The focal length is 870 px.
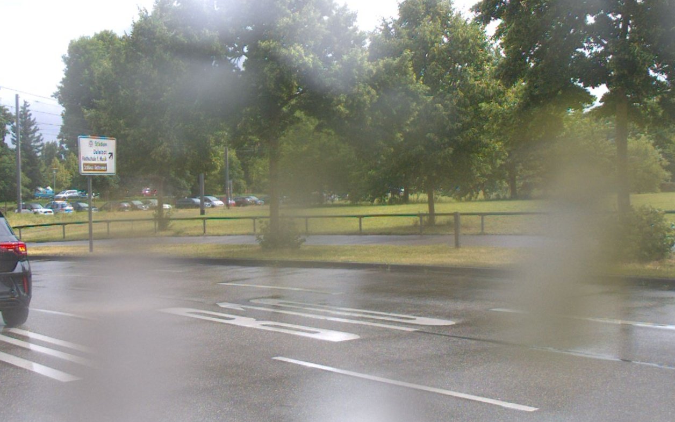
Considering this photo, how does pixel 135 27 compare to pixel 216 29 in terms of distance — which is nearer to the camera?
pixel 216 29

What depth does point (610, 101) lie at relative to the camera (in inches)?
760

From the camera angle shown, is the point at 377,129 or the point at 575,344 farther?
the point at 377,129

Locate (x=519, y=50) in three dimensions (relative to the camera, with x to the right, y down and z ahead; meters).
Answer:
(3.82, -3.22, 18.44)

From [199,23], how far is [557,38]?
9.69m

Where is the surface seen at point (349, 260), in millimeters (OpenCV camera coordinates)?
(277, 1097, 20243)

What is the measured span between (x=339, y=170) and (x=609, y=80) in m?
52.7

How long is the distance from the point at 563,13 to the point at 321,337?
34.3 ft

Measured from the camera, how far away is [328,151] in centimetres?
6895

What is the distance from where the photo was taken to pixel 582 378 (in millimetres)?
7391

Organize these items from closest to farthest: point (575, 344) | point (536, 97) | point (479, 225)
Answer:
point (575, 344) → point (536, 97) → point (479, 225)

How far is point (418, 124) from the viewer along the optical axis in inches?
1172

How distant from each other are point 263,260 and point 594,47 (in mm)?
9072

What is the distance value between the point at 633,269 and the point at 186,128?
24.7 metres

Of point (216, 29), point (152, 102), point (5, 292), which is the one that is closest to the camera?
point (5, 292)

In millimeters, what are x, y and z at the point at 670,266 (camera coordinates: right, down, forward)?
(6133, 978, 16386)

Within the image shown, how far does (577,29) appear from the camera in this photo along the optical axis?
17.5m

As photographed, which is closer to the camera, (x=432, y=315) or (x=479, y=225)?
(x=432, y=315)

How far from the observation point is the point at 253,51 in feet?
78.1

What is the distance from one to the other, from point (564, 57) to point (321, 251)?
8.78 meters

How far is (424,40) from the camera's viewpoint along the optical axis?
2964cm

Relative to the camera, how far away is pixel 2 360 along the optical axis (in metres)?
9.53

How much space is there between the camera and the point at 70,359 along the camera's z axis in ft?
27.6
